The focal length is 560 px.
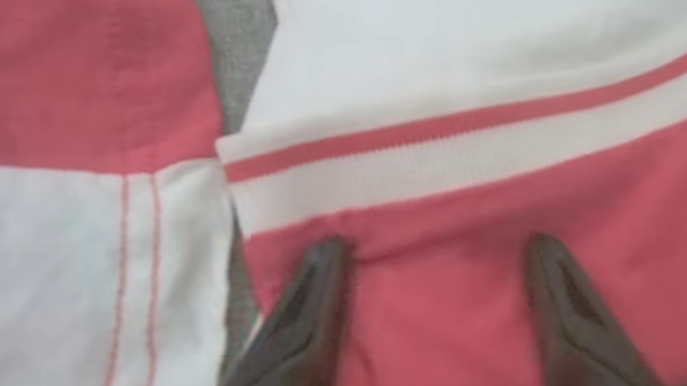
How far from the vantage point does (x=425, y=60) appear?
10.7 cm

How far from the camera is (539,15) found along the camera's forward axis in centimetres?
11.0

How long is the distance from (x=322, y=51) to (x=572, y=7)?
52mm

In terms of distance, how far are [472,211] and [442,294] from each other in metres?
0.015

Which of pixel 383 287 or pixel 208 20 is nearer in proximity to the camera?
pixel 383 287

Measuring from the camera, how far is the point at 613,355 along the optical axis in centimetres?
7.2

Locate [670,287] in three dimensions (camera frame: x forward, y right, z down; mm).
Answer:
(91, 57, 17)

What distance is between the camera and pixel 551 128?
0.100m

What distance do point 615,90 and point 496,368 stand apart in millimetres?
58

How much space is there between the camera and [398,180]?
0.098 metres

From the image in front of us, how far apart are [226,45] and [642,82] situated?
3.35 inches

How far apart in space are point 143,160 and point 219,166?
0.013 meters

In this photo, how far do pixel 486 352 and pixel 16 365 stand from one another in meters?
0.069

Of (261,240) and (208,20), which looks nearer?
(261,240)

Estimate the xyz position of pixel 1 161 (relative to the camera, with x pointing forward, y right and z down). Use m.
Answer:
(0.100, -0.055, -0.005)

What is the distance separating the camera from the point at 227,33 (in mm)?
124

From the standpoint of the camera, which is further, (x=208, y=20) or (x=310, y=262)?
(x=208, y=20)

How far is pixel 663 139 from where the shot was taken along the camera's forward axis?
0.326 ft

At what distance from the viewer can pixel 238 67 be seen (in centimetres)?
12.0

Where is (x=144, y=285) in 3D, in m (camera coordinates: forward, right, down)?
(0.093, -0.031, 0.015)

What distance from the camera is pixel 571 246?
98 mm
